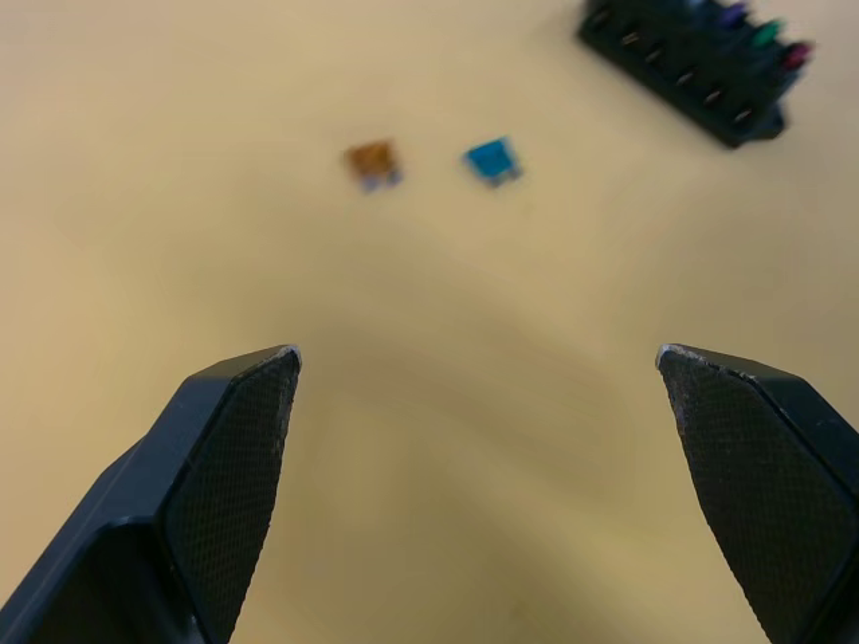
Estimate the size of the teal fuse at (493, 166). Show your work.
Physical size ≈ 1.8 cm
Edges: (484, 144), (500, 184)
Apparent size = √((500 - 484)² + (184 - 144)²) = 43 px
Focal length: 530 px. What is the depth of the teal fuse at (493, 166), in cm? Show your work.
Distance = focal length × physical size / apparent size = 530 × 1.8 / 43 = 22.2 cm
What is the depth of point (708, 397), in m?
0.09
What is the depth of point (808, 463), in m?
0.06
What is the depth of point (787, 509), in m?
0.07
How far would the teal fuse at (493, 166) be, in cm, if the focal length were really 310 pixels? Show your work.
Distance = focal length × physical size / apparent size = 310 × 1.8 / 43 = 13.0 cm
